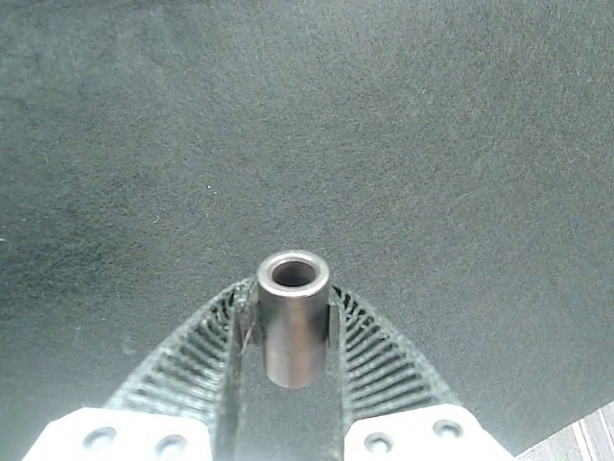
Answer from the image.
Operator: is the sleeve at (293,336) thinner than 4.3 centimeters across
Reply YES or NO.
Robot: YES
